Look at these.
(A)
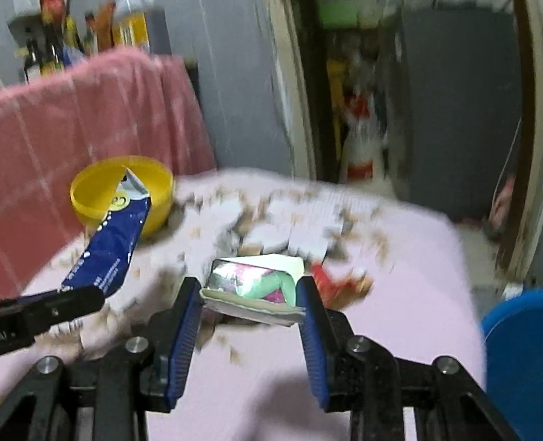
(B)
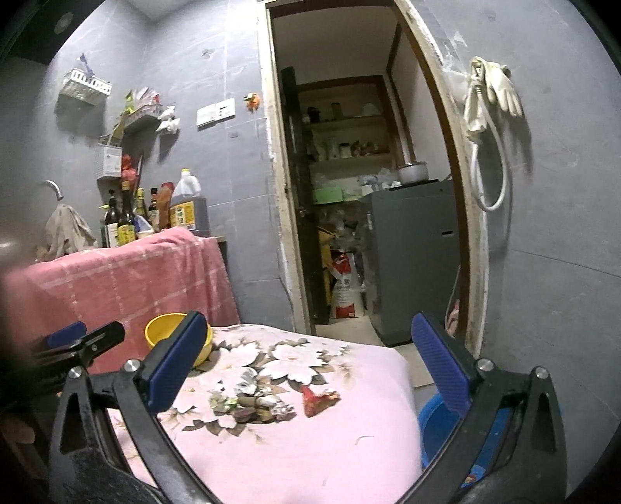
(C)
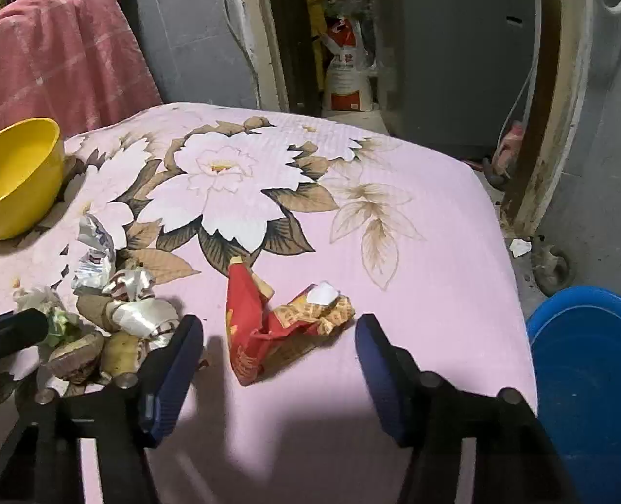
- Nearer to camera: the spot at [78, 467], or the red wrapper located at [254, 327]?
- The spot at [78, 467]
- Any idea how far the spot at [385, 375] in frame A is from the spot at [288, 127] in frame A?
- Approx. 0.728m
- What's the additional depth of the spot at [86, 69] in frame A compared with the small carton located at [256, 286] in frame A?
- Approx. 0.252m
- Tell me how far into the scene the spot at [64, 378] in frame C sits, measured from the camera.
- Approx. 0.101m
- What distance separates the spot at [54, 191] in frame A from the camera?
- Approx. 0.337m
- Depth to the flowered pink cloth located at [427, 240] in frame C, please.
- Approx. 0.153m
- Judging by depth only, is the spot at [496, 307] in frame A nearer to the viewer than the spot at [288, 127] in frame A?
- Yes
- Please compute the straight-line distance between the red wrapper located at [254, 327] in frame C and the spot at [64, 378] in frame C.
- Approx. 0.108m
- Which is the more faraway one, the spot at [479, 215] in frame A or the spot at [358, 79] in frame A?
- The spot at [358, 79] in frame A
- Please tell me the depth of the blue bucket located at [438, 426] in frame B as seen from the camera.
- Approx. 0.301m
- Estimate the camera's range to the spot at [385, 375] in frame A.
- Approx. 0.064m
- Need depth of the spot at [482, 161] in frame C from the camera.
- Approx. 0.989m
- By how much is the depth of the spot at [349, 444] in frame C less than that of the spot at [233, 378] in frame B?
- 0.263m
